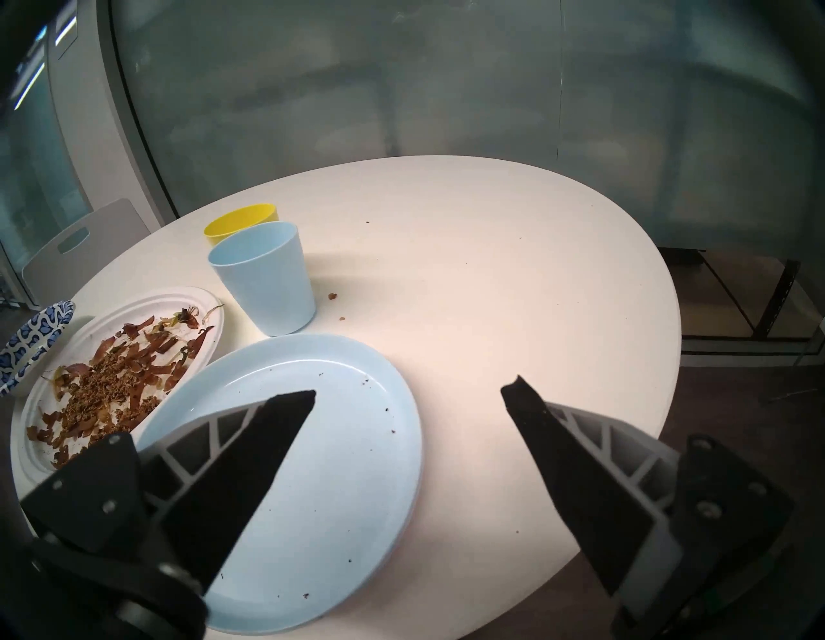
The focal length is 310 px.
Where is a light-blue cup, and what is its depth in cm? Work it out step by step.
Pixel: (259, 263)
Opposite edges: (228, 289), (306, 270)
Size in pixels = sqrt((306 - 228)^2 + (289 - 270)^2) = 80 px
Real size ≈ 6.3 cm
Depth = focal length * real size / size in pixels = 310 * 6.3 / 80 = 24.4 cm
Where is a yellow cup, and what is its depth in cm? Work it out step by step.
Pixel: (253, 212)
Opposite edges: (204, 235), (275, 207)
Size in pixels = sqrt((275 - 204)^2 + (235 - 207)^2) = 76 px
Real size ≈ 7.8 cm
Depth = focal length * real size / size in pixels = 310 * 7.8 / 76 = 31.8 cm
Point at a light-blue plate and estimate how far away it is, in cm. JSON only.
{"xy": [336, 507], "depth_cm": 15.9}
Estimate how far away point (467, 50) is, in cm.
63.4
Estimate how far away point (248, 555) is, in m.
0.142
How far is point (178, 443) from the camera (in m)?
0.069
